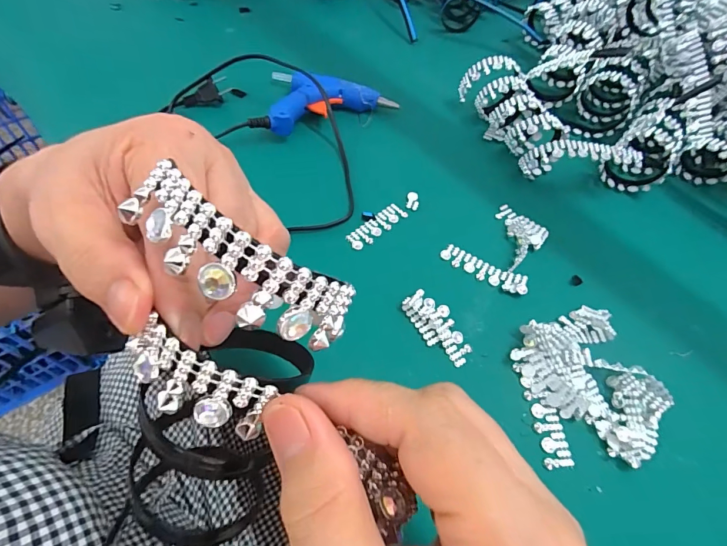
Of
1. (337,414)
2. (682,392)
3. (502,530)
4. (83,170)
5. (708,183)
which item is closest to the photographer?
(502,530)

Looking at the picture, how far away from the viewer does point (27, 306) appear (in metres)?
0.254

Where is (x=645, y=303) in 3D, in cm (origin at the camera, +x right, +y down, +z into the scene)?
(25.5, 2.7, 36.0)

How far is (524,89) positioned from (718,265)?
258 millimetres

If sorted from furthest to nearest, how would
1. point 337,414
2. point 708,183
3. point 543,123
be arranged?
point 708,183, point 543,123, point 337,414

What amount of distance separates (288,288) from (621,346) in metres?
0.327

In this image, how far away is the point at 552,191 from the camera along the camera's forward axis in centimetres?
41.9

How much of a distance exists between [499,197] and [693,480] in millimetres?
273

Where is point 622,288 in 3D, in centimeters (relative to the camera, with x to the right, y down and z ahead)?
(23.8, 1.4, 36.6)

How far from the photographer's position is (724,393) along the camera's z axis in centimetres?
31.5

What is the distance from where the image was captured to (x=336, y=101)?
449 mm

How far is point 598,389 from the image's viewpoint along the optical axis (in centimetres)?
30.5

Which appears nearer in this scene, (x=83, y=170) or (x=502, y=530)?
(x=502, y=530)

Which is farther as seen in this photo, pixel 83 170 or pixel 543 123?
pixel 543 123

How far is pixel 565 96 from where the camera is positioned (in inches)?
18.89

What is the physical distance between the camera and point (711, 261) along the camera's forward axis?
0.387 m

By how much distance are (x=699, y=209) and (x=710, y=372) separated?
18.7 centimetres

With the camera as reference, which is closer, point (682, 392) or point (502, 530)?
point (502, 530)

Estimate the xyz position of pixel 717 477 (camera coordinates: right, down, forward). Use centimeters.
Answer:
(25.2, 14.5, 28.3)

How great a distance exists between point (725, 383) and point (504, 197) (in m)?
0.238

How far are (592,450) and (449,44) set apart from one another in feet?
1.721

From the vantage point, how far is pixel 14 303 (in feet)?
0.814

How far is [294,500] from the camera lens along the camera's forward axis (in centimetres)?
9.7
